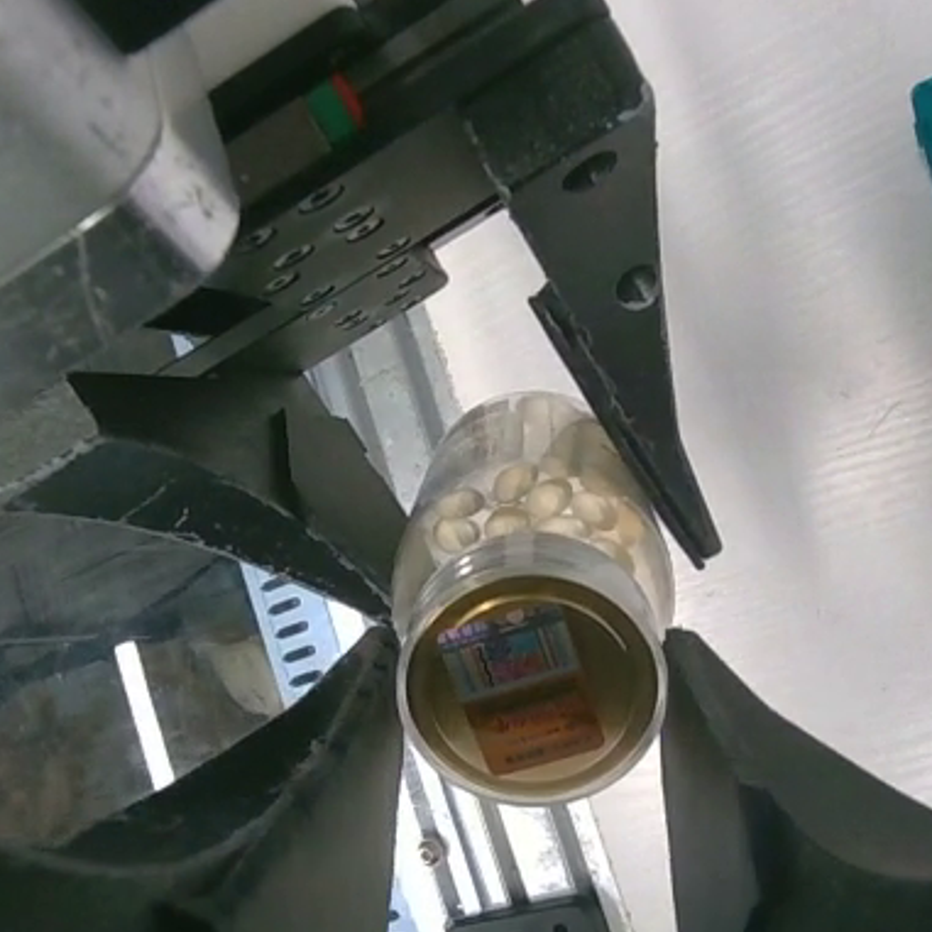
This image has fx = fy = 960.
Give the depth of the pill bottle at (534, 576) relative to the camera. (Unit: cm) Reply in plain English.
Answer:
The estimated depth of the pill bottle at (534, 576) from the camera is 13.2 cm.
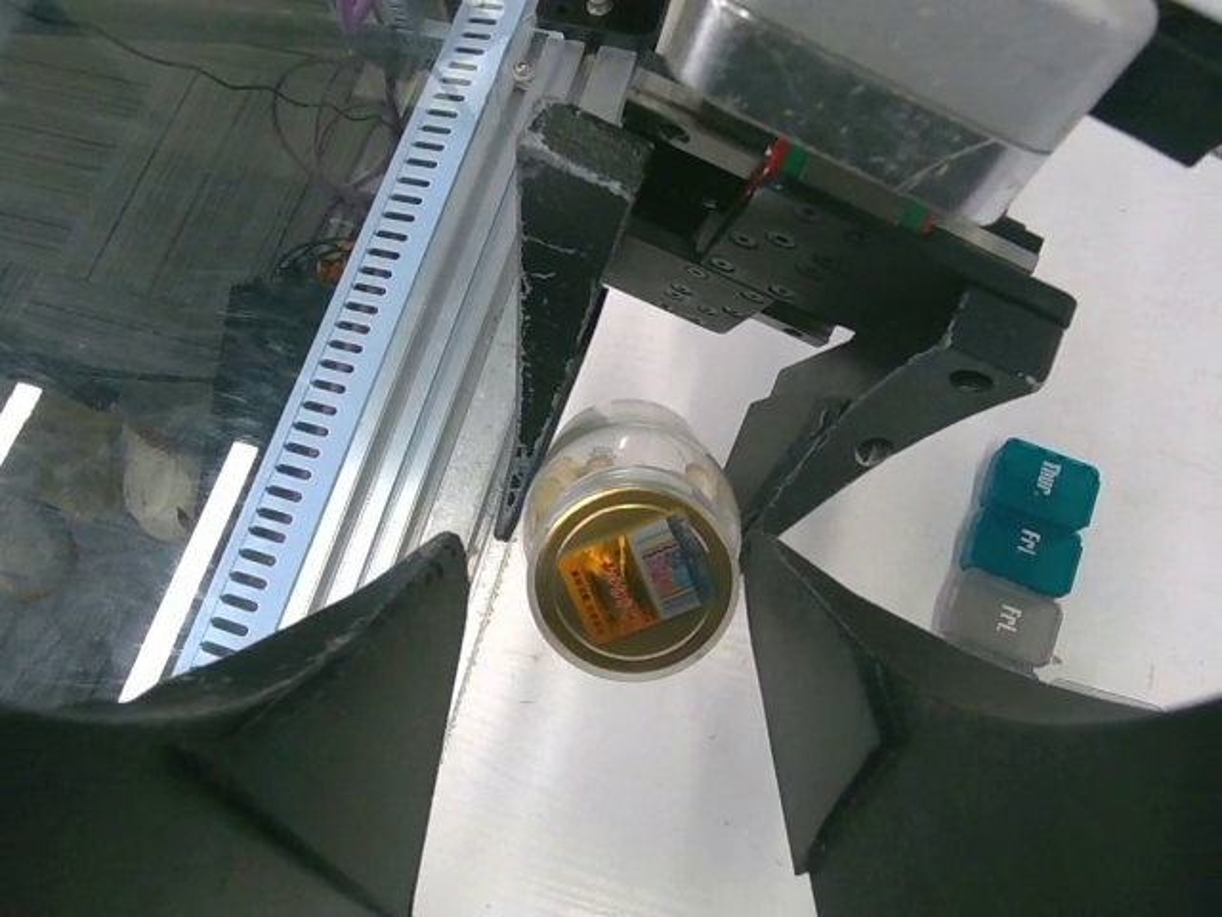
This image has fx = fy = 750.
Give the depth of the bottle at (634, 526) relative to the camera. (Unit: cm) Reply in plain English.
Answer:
The estimated depth of the bottle at (634, 526) from the camera is 13.4 cm.
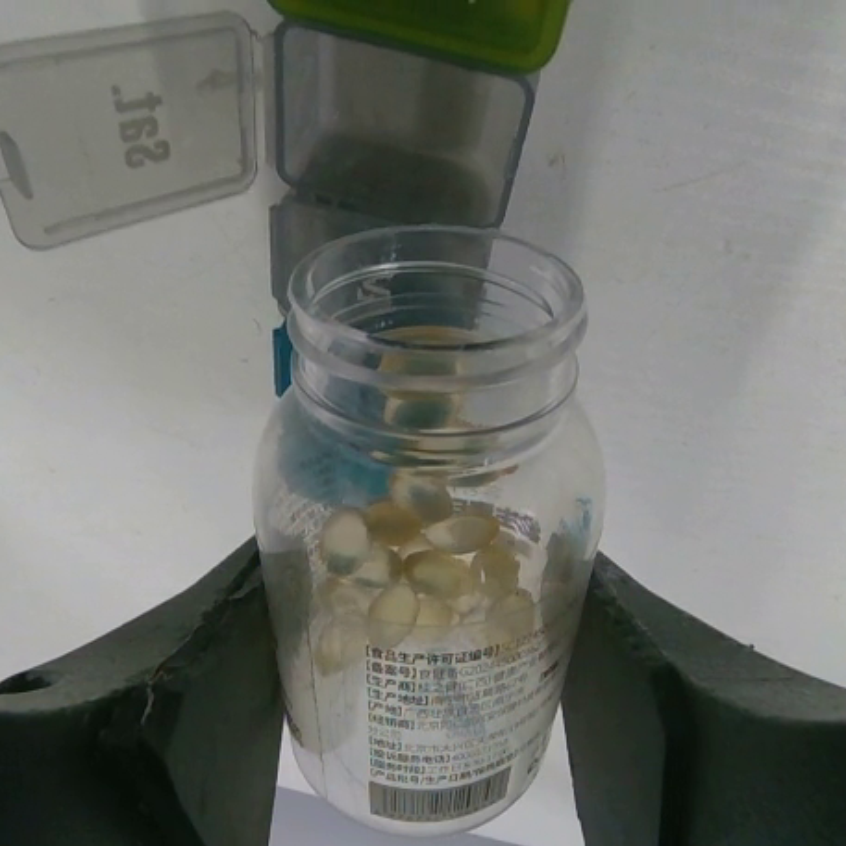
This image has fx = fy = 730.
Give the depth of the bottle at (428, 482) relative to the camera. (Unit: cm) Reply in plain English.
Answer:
The estimated depth of the bottle at (428, 482) from the camera is 9.1 cm.
